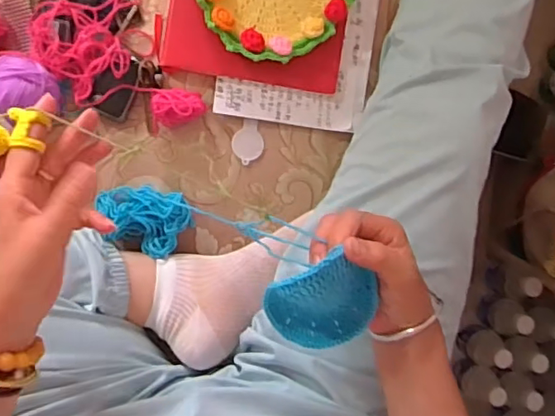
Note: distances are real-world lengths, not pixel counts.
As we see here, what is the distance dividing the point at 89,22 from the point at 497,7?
0.387 meters

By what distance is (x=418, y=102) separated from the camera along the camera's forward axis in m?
0.515

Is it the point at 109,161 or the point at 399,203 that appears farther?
the point at 109,161

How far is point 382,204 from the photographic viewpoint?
0.502m

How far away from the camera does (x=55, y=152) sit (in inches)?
15.42

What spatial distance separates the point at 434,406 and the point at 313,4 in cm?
38.5

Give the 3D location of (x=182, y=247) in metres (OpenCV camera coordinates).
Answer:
(-0.099, 0.041, 0.574)

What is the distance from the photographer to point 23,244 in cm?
34.3

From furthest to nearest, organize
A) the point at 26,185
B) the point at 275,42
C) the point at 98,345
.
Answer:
1. the point at 275,42
2. the point at 98,345
3. the point at 26,185

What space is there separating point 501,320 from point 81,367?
0.814 meters

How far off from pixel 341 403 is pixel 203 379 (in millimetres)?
128

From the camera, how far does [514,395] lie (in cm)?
102.1

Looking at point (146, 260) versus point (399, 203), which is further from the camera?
point (146, 260)

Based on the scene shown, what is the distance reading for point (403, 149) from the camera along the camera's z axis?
50.6 centimetres

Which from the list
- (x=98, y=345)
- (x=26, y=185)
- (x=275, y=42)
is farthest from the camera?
(x=275, y=42)

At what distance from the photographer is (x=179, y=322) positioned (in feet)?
1.747

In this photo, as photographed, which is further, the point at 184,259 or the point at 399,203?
the point at 184,259

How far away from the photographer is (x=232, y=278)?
1.781ft

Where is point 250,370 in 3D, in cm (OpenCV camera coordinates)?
(-2.6, 14.9, 51.2)

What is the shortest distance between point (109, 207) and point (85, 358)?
14.7 cm

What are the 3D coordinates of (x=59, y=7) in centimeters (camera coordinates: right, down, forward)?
(-20.3, -18.6, 51.1)

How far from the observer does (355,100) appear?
0.580 meters

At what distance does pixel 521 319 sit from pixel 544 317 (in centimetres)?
9.1
